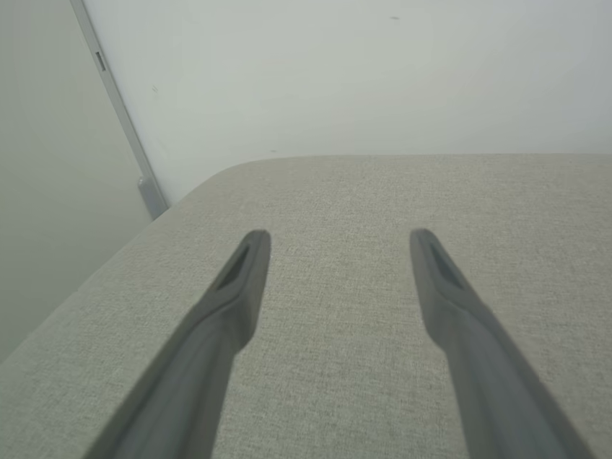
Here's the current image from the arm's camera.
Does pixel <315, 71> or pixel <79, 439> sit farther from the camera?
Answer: Out of pixel <315, 71> and pixel <79, 439>, the one further from the camera is pixel <315, 71>.
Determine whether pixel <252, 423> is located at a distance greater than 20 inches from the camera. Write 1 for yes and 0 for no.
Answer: 0
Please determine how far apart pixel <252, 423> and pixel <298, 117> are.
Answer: Pixel <252, 423> and pixel <298, 117> sit about 24.3 inches from each other.
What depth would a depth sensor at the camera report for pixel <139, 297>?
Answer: The camera sees pixel <139, 297> at a depth of 12.9 inches.
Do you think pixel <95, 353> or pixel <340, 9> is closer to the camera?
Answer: Of pixel <95, 353> and pixel <340, 9>, the one in front from the camera's view is pixel <95, 353>.
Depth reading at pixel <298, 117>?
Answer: Measured from the camera, pixel <298, 117> is 28.5 inches away.
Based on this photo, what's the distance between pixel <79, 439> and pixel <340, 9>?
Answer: The distance of pixel <79, 439> from pixel <340, 9> is about 25.2 inches.
